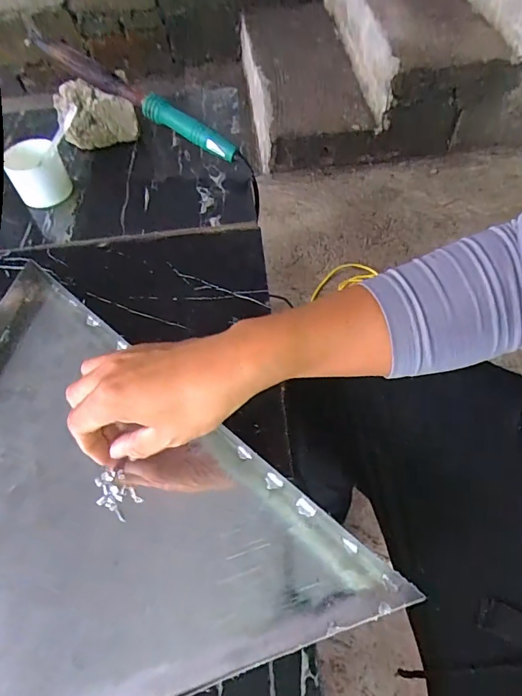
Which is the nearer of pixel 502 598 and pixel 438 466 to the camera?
pixel 502 598

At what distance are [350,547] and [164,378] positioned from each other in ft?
0.583

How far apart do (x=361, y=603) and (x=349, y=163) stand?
1.530 m

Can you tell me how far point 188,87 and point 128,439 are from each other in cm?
234.5

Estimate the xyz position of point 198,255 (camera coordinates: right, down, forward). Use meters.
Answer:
(-0.069, -0.104, 0.499)

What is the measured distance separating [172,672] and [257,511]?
4.40 inches

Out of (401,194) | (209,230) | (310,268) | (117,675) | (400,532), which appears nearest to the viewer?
(117,675)

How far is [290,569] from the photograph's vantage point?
313 millimetres

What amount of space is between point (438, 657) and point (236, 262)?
39.1cm

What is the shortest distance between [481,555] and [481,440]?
96mm

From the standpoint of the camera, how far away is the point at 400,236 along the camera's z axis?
1372mm

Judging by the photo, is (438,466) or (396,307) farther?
(438,466)

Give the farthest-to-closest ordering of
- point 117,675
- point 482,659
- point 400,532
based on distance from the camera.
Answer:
1. point 400,532
2. point 482,659
3. point 117,675

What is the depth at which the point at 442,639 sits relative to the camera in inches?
12.98

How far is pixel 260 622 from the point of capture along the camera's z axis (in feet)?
0.976

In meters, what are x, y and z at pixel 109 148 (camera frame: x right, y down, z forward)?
(-0.213, -0.280, 0.628)

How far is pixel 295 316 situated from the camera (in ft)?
1.042

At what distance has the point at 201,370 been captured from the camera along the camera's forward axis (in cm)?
29.6

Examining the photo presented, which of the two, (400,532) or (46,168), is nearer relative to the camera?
(400,532)

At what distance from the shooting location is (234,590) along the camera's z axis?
307 mm

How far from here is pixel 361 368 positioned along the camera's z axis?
0.345 metres

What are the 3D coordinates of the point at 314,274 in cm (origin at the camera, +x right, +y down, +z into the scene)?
(15.2, -20.9, 127.1)

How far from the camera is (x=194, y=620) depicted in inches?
11.72
